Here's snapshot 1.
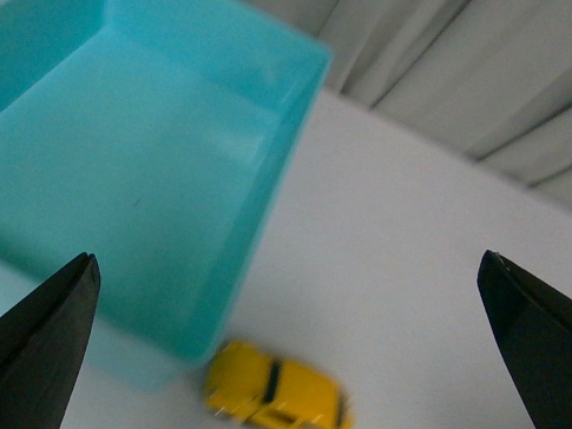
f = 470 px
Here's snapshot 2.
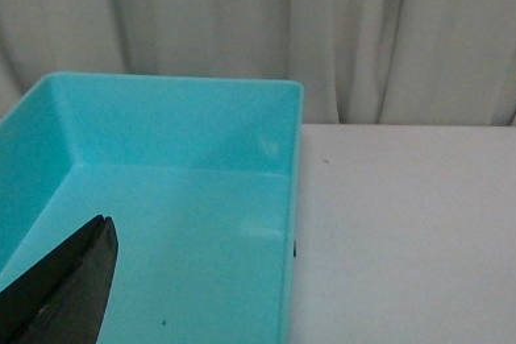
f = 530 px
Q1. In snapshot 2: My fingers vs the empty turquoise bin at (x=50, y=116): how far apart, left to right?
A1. left by 21.6cm

